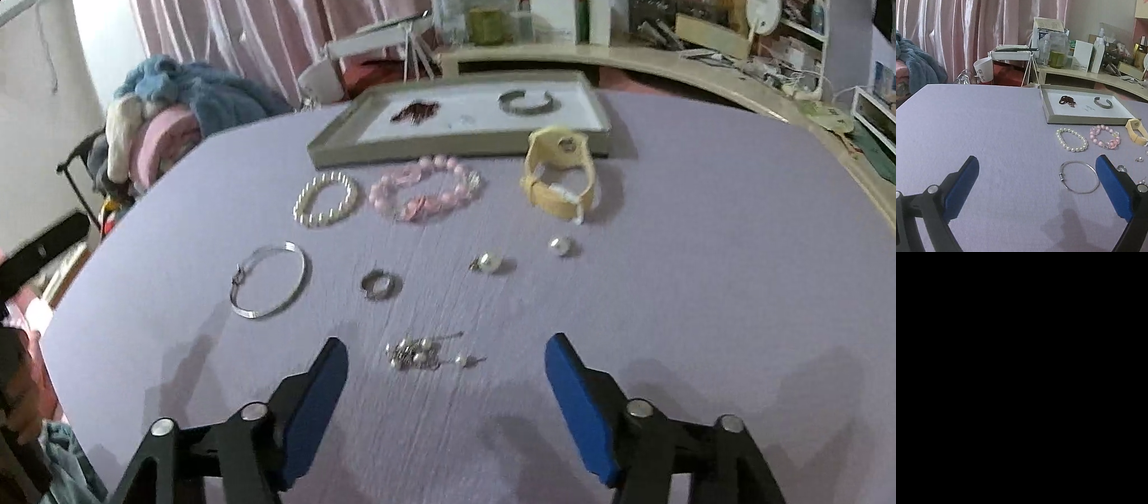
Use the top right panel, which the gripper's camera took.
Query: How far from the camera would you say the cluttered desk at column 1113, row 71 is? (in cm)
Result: roughly 88.8 cm
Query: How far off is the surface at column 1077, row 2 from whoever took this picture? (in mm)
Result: roughly 819 mm
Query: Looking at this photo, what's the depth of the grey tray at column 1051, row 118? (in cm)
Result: roughly 34.6 cm
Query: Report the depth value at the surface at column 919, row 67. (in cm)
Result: roughly 72.7 cm
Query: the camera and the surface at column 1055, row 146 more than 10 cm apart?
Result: yes
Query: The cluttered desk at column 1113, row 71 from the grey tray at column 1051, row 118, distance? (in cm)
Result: roughly 86.9 cm
